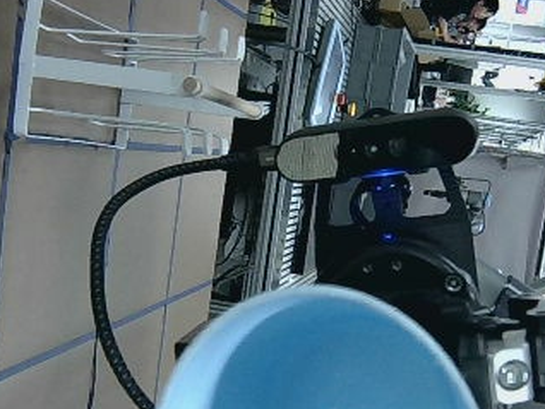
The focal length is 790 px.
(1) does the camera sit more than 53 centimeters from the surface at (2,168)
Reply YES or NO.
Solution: YES
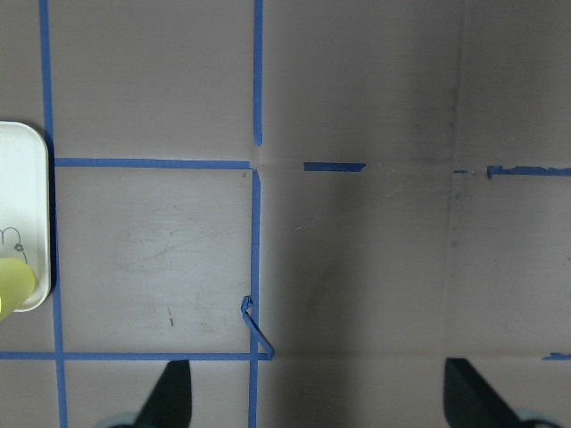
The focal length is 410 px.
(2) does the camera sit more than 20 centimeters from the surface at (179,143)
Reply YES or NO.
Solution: YES
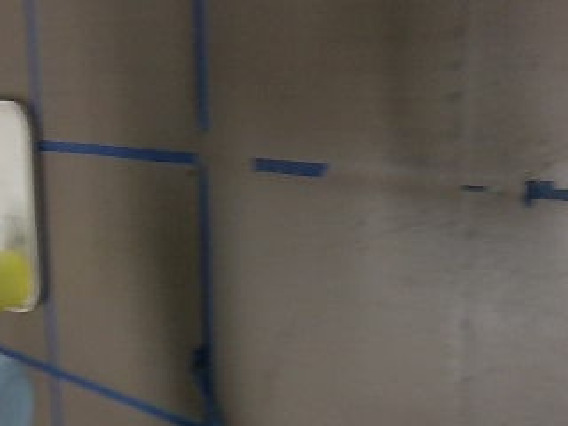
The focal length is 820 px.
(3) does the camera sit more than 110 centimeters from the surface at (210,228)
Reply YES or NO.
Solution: NO
